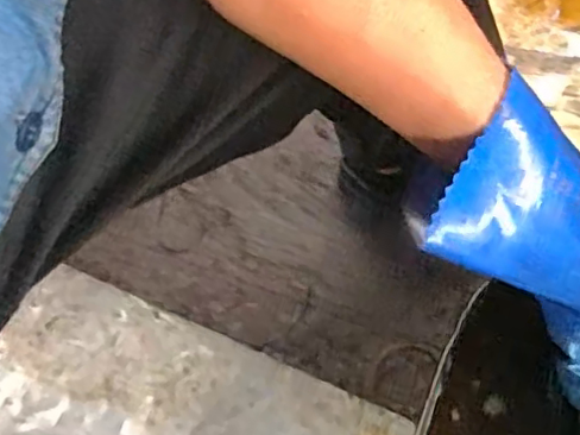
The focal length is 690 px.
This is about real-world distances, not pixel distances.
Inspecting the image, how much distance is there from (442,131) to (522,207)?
0.052m

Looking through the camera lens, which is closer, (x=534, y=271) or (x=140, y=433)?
(x=534, y=271)

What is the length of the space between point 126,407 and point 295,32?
0.623 meters

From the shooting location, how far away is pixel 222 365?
825mm

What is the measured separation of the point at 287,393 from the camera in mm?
798

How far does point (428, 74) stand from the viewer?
310 millimetres

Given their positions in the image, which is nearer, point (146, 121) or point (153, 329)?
point (146, 121)

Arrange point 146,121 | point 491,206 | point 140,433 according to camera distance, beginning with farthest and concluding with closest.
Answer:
point 140,433 > point 146,121 > point 491,206

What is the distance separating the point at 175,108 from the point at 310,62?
0.126 metres

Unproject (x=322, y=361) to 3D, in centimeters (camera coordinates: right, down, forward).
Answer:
(4.1, 16.1, 80.7)

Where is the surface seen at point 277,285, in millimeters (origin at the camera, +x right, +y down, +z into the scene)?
(-11, 79, 853)

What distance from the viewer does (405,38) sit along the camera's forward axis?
306mm

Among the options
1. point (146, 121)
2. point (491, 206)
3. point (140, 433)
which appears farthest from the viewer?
point (140, 433)

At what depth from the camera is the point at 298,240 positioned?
86.9 cm

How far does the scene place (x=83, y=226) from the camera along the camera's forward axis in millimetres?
473

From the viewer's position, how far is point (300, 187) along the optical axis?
89.0 cm

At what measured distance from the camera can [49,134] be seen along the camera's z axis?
12.40 inches

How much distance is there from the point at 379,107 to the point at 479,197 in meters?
0.068

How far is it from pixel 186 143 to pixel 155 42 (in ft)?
0.217

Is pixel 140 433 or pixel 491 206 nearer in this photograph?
pixel 491 206

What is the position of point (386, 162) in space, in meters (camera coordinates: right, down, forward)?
(0.104, -0.060, 0.727)

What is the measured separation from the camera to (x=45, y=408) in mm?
855

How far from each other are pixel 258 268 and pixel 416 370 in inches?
8.95
